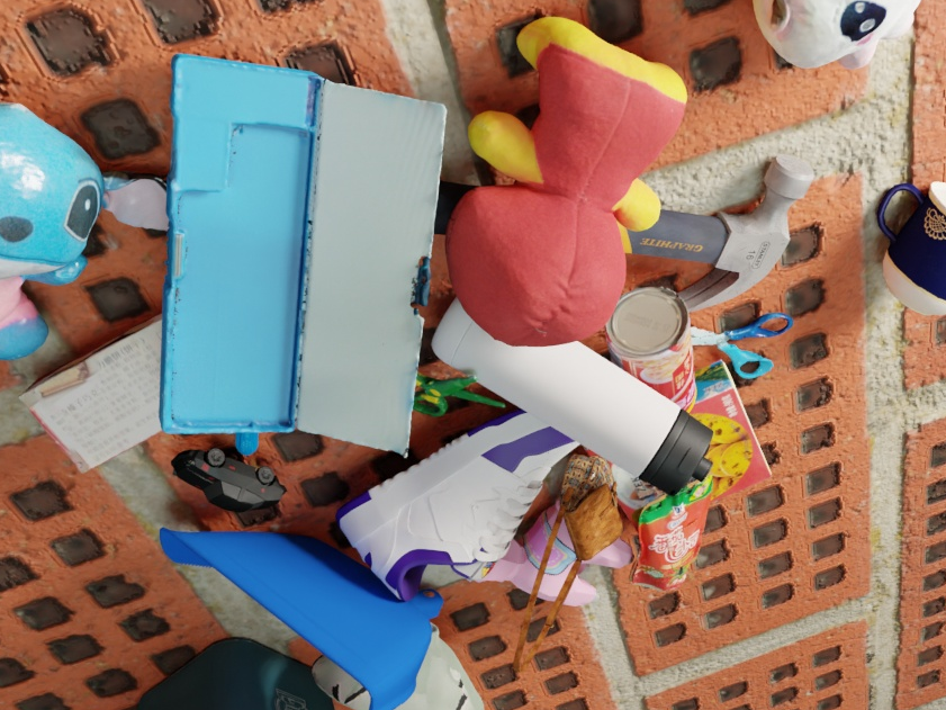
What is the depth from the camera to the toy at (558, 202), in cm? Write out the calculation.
Edge pixels: (627, 50), (489, 335)
True size across the view: about 21.2 cm
Size in the image = sqrt((627 - 489)^2 + (335 - 50)^2) = 317 px
Focal length: about 1030 px
Depth = focal length * true size / size in the image = 1030 * 21.2 / 317 = 68.9 cm
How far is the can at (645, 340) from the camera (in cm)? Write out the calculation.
Edge pixels: (664, 288), (664, 396)
True size across the view: about 8.9 cm
Size in the image = 396 - 288 = 108 px
Depth = focal length * true size / size in the image = 1030 * 8.9 / 108 = 84.9 cm
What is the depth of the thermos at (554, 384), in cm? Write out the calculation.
Edge pixels: (446, 310), (710, 468)
True size across the view: about 24.0 cm
Size in the image = sqrt((710 - 446)^2 + (468 - 310)^2) = 308 px
Depth = focal length * true size / size in the image = 1030 * 24.0 / 308 = 80.3 cm
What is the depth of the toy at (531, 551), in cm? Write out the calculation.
Edge pixels: (472, 575), (631, 549)
True size across the view: about 15.4 cm
Size in the image = sqrt((631 - 472)^2 + (575 - 549)^2) = 161 px
Depth = focal length * true size / size in the image = 1030 * 15.4 / 161 = 98.5 cm
